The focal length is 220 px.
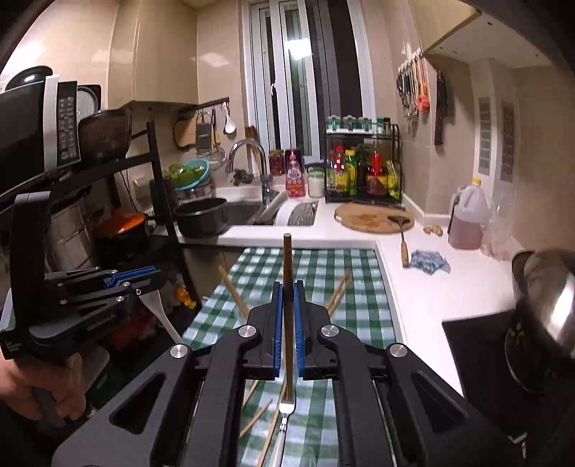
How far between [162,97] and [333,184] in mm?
1023

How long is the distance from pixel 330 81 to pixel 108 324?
55.91 inches

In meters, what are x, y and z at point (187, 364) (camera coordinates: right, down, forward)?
(-0.034, 0.044, 0.060)

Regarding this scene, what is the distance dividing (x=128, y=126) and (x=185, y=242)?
21.27 inches

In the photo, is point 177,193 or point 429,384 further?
point 177,193

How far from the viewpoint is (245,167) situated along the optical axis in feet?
4.258

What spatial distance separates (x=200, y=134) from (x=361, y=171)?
1.011m

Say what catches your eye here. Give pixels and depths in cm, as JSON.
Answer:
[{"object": "metal fork", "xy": [286, 413], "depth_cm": 28.4}, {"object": "brown chopstick", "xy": [288, 259], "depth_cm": 11.9}]

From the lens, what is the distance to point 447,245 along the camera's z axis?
0.633 m

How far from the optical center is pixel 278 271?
68.9 cm

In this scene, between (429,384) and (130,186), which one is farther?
(130,186)

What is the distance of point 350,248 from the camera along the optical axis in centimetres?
76.4

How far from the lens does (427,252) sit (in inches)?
21.50

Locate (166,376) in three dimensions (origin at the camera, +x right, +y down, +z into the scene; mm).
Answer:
(-39, 46, 53)

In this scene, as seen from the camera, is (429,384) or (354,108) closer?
(429,384)

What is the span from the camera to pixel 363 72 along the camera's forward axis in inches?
38.45

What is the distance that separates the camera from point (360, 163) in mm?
1075

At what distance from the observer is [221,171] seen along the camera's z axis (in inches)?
52.32
